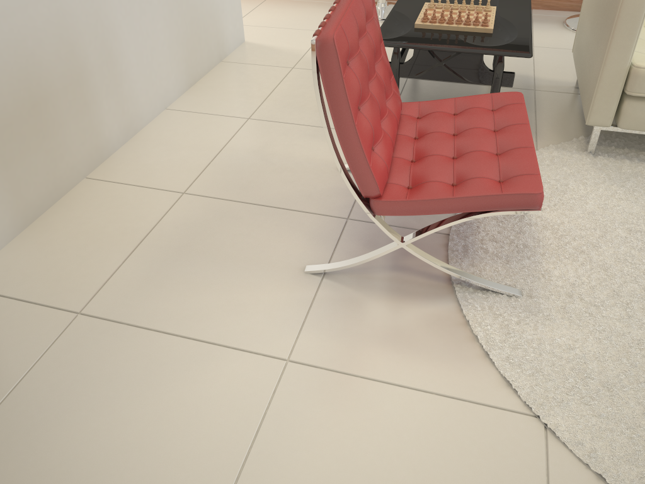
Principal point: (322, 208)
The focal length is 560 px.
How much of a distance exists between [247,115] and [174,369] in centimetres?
161

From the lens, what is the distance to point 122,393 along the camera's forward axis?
1516mm

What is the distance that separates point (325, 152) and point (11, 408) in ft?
5.16

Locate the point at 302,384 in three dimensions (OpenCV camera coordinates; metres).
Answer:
(-0.06, 0.48, 1.53)

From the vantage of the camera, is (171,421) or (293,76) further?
(293,76)

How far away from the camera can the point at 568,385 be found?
149 centimetres

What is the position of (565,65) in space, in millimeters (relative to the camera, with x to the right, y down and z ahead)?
(1445, -852, 3319)

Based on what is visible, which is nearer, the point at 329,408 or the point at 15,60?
the point at 329,408

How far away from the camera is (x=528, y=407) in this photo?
4.76ft

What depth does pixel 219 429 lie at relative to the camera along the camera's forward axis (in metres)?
1.42

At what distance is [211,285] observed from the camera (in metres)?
1.85

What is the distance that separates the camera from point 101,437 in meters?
1.41

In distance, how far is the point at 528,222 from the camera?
2.08 metres

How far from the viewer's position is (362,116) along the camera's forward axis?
1.61m

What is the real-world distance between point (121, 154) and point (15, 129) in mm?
593

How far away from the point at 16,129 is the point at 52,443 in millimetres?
1155

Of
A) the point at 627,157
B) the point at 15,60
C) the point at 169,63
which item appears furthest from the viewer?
the point at 169,63

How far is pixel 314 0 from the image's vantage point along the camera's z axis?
457 cm

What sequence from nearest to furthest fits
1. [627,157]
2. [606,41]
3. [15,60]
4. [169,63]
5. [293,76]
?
[15,60], [606,41], [627,157], [169,63], [293,76]

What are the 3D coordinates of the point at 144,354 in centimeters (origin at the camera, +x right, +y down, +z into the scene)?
(-52, 42, 162)

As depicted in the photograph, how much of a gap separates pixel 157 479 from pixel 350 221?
111 centimetres

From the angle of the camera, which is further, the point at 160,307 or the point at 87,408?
the point at 160,307

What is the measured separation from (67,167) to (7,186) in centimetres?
31
